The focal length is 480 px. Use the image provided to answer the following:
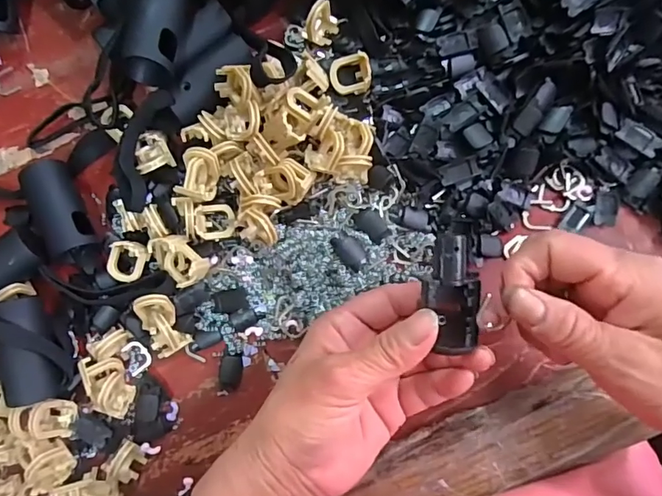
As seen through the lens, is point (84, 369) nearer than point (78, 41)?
Yes

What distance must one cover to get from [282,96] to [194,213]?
8.7cm

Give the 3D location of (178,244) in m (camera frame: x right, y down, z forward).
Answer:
(-0.093, -0.002, 0.283)

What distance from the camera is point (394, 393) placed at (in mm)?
247

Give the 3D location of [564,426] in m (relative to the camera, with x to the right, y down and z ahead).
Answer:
(0.127, 0.099, 0.279)

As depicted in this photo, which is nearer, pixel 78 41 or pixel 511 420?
pixel 511 420

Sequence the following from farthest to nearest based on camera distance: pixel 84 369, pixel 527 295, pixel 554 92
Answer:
pixel 554 92, pixel 84 369, pixel 527 295

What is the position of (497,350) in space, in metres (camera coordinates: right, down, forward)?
(0.097, 0.061, 0.299)

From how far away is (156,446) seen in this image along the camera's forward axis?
0.283 metres

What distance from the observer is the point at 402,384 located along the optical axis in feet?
0.815

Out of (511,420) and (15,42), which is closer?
(511,420)

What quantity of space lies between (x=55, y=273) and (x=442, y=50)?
277mm

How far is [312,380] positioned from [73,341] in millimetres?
173

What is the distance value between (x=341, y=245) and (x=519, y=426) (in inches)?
5.57

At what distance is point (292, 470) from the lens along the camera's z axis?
0.707 ft

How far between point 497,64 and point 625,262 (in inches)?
5.82

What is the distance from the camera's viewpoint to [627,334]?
0.204m

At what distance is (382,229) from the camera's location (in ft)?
0.955

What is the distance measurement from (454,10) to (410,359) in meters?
0.222

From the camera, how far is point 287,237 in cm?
28.6

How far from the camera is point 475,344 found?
0.746ft

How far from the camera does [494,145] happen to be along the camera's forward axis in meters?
0.301

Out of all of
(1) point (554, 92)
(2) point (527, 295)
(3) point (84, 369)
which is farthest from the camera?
(1) point (554, 92)
